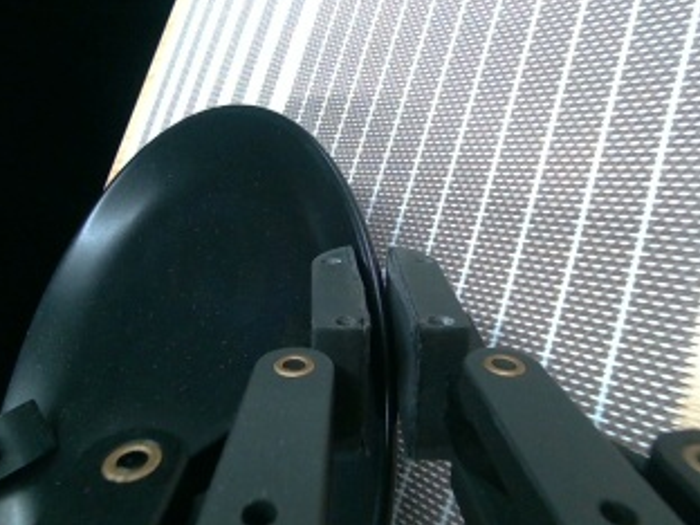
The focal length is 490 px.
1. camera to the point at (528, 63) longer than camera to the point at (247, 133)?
No.
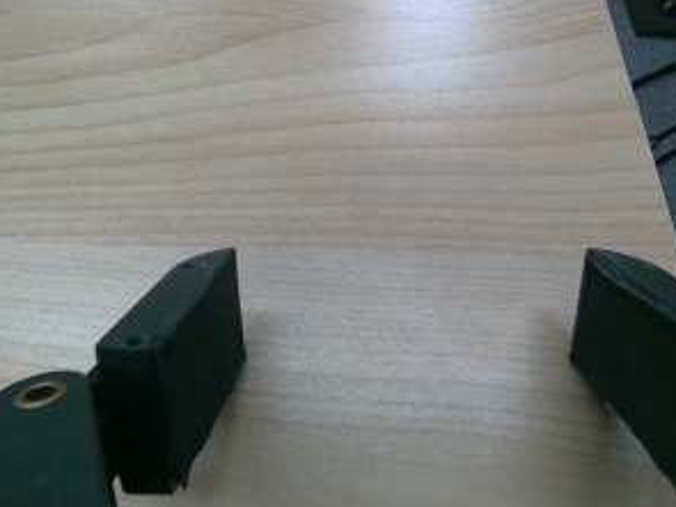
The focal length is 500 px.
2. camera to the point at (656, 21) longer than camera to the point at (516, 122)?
Yes.
